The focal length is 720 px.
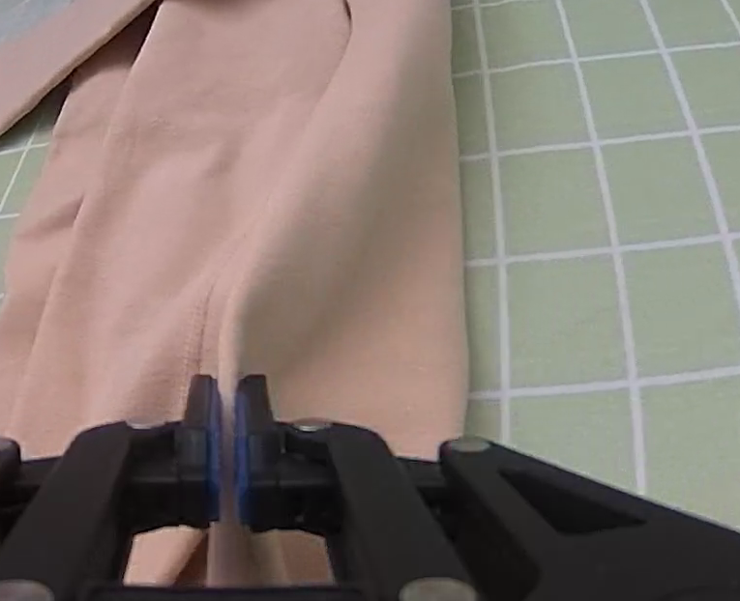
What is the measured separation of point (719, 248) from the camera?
0.22m

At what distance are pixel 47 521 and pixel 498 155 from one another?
0.22 meters

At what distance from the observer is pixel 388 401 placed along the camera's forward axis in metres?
0.18

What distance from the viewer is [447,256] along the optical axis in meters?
0.21

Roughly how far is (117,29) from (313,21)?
0.10 m

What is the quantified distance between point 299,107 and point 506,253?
4.18 inches

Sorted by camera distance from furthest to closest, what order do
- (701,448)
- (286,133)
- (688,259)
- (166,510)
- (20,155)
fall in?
(20,155)
(286,133)
(688,259)
(701,448)
(166,510)

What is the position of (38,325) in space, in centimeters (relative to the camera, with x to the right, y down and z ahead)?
(-12.1, 1.1, 24.5)

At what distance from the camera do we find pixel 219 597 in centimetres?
5.9

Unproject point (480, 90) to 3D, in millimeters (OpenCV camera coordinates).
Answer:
(46, -83, 280)

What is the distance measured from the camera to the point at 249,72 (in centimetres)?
29.5

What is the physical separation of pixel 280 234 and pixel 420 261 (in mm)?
48

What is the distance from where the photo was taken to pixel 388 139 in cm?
20.6

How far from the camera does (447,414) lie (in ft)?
0.61

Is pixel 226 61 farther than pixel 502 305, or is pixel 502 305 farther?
pixel 226 61

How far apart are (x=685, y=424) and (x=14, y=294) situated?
0.24 m

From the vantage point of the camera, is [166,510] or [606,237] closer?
[166,510]

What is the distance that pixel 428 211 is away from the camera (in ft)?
0.70

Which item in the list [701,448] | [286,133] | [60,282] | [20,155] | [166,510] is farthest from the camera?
[20,155]

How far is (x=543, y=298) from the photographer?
0.22m

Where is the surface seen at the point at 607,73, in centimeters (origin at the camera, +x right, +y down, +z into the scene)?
(9.8, -8.7, 26.9)

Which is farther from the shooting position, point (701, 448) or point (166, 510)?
point (701, 448)

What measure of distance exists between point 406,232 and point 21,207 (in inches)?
8.13
